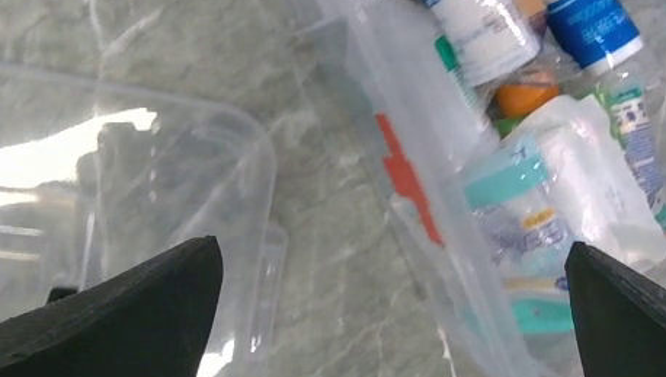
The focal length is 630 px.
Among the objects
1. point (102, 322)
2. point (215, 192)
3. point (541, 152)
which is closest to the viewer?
point (102, 322)

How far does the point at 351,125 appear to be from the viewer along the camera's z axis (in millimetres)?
299

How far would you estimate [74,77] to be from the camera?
10.71 inches

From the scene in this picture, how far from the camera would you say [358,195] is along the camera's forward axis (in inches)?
11.97

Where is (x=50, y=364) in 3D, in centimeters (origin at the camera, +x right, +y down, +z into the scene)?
(-3.7, 2.3, 8.8)

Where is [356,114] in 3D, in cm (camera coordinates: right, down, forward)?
(1.2, -3.5, 29.9)

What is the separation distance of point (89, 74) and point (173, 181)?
0.055 m

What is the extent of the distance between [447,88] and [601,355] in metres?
0.159

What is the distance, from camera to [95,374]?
0.099 meters

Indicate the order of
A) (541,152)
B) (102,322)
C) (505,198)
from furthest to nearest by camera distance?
(541,152) → (505,198) → (102,322)

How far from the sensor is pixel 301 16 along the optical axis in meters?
0.288

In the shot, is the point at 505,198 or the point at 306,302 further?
the point at 306,302

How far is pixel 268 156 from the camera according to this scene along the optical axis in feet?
0.959

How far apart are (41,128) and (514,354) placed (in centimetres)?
20.6

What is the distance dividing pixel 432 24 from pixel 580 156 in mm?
86

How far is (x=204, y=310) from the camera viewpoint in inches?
5.75

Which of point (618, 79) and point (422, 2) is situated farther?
point (618, 79)

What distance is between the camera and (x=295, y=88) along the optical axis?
11.46 inches

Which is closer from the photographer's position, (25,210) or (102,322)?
(102,322)

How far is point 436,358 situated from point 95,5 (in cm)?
22.9

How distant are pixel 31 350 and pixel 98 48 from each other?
0.209m

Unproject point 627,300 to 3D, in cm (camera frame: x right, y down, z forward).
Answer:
(5.1, 1.9, 10.3)

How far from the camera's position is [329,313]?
0.309m
